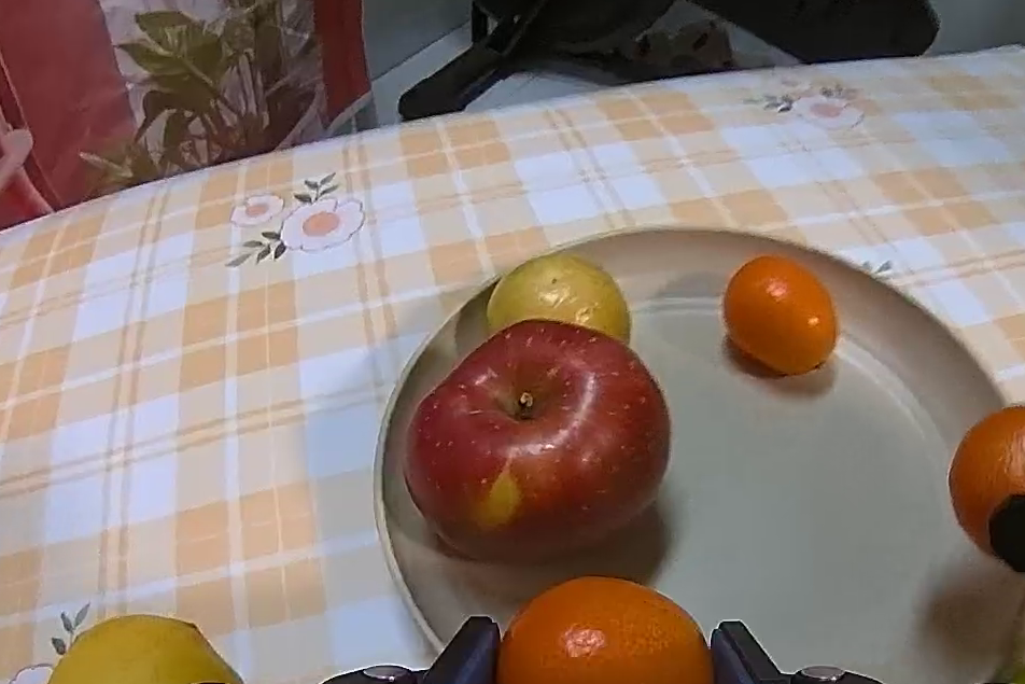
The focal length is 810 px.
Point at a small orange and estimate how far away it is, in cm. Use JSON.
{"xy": [780, 313], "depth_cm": 25.6}
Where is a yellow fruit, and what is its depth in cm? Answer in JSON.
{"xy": [559, 297], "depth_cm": 23.7}
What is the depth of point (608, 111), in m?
0.392
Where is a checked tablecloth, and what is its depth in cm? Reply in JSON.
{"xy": [80, 365], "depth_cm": 28.1}
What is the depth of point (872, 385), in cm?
27.1
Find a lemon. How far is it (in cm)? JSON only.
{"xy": [123, 683], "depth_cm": 15.3}
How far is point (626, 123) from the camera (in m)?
0.384
